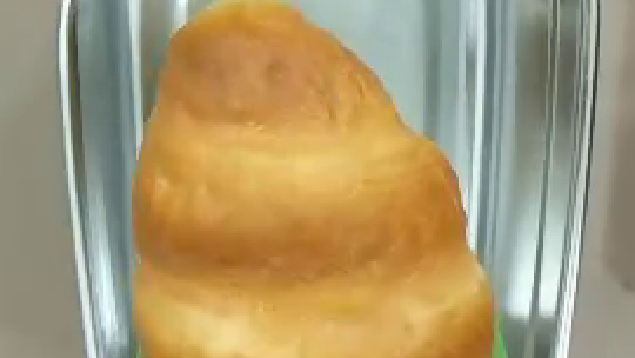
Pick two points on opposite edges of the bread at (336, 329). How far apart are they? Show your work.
Actual size ≈ 4.8 cm
Opposite edges: (137, 329), (495, 329)
Size in the image = 495 - 137 = 358 px
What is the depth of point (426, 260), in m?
0.108
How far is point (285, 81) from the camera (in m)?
0.105
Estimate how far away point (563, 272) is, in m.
0.223
